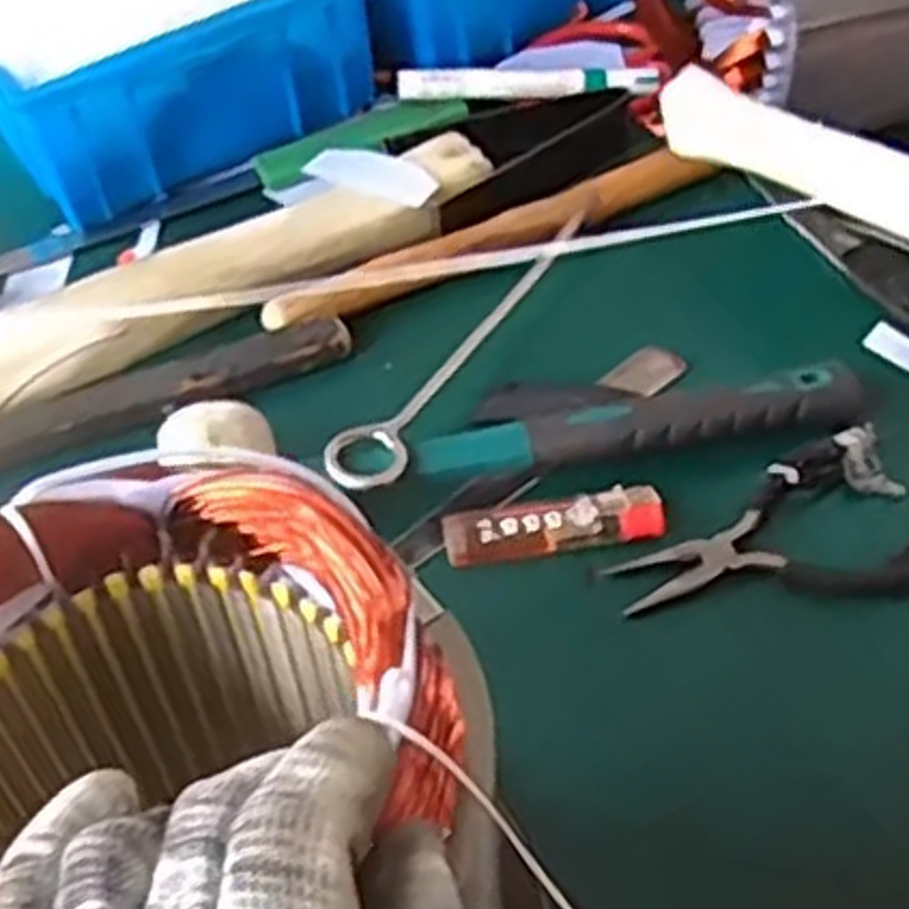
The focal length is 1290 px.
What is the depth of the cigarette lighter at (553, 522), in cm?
51.6
